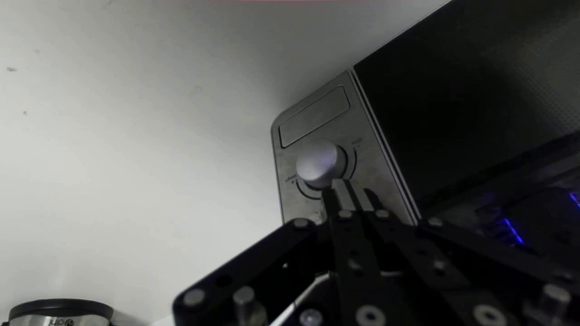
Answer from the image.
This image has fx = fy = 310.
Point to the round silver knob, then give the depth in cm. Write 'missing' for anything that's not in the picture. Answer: (319,163), 19 centimeters
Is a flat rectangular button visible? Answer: yes
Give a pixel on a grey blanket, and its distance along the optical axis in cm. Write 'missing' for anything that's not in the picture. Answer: missing
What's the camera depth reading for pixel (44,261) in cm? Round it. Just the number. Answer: 43
